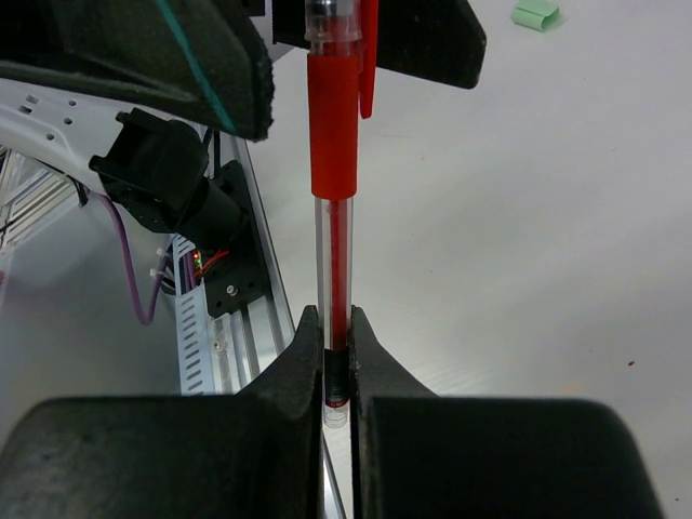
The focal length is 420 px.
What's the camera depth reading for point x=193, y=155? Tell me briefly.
Depth: 37 cm.
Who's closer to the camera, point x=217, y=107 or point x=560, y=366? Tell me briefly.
Point x=217, y=107 is closer.
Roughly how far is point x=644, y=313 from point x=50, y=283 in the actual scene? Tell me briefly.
Around 71 cm.
